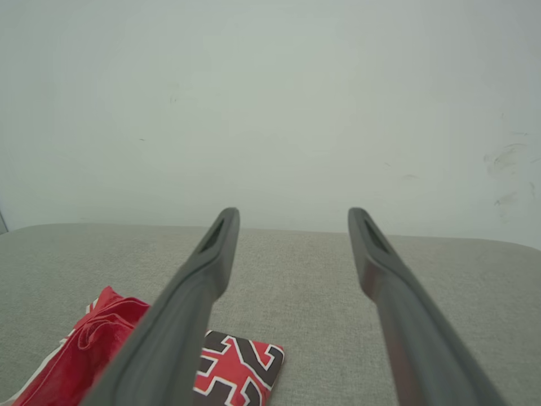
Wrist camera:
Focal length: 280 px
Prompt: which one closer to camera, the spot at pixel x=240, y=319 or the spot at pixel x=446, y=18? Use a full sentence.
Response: Weighing the spot at pixel x=240, y=319 against the spot at pixel x=446, y=18 for camera distance, the nearer is the spot at pixel x=240, y=319.

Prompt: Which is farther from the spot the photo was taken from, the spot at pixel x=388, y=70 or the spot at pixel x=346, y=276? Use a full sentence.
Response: Between the spot at pixel x=388, y=70 and the spot at pixel x=346, y=276, the object deeper in the scene is the spot at pixel x=388, y=70.

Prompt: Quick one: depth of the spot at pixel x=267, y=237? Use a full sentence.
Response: In this image, the depth of the spot at pixel x=267, y=237 is roughly 50.5 cm.

